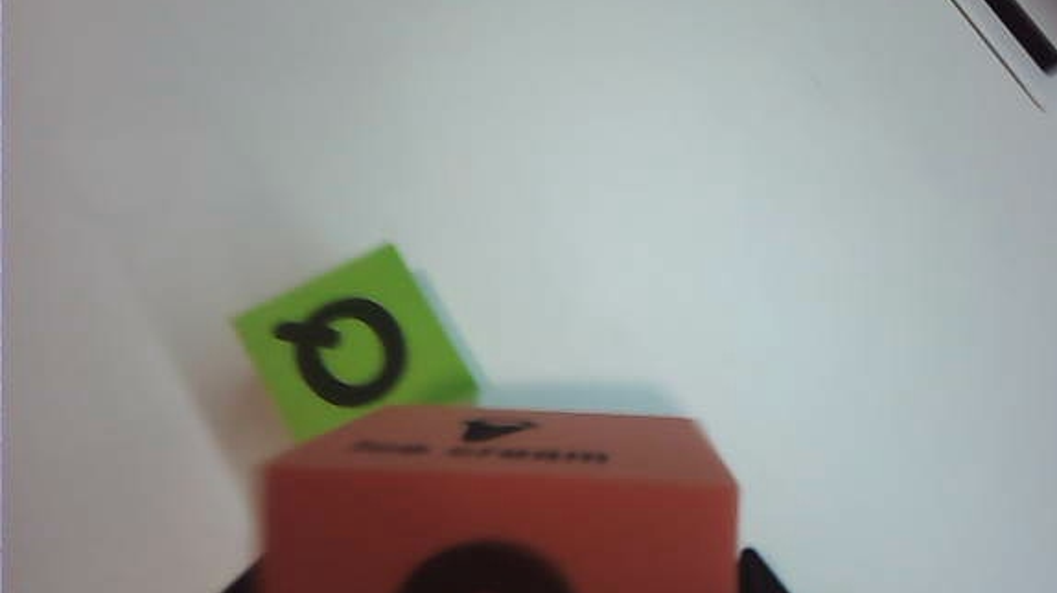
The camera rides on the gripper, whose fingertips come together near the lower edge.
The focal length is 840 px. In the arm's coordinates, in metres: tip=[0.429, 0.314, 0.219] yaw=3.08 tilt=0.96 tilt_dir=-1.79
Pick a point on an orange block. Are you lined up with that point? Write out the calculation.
Orange block: pixel (464, 553)
Going straight down, the gripper lands at: (521, 581)
Error right in the picture: about -0.007 m
Error up in the picture: about 0.003 m
Picture right, in the arm's axes = (cos(yaw), sin(yaw)) = (cos(3.08), sin(3.08)) = (-0.998, 0.062)
Picture up, in the arm's axes = (-sin(yaw), cos(yaw)) = (-0.062, -0.998)
Move = error right * picture right + error up * picture up = -0.007 * (-0.998, 0.062) + 0.003 * (-0.062, -0.998) = (0.007, -0.003) m
New position = tip + move = (0.429, 0.314) + (0.007, -0.003) = (0.436, 0.311) m
Length of the move = sqrt(0.007^2 + (-0.003)^2) = 0.008 m
Lined up (within 0.02 m)? 0.008 < 0.02, so yes
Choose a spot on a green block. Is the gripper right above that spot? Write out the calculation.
Green block: pixel (354, 341)
Going straight down, the gripper lands at: (521, 581)
Error right in the picture: about -0.034 m
Error up in the picture: about 0.064 m
Picture right, in the arm's axes = (cos(yaw), sin(yaw)) = (cos(3.08), sin(3.08)) = (-0.998, 0.062)
Picture up, in the arm's axes = (-sin(yaw), cos(yaw)) = (-0.062, -0.998)
Move = error right * picture right + error up * picture up = -0.034 * (-0.998, 0.062) + 0.064 * (-0.062, -0.998) = (0.030, -0.066) m
New position = tip + move = (0.429, 0.314) + (0.030, -0.066) = (0.459, 0.248) m
Length of the move = sqrt(0.030^2 + (-0.066)^2) = 0.072 m
Lined up (within 0.02 m)? 0.072 >= 0.02, so no
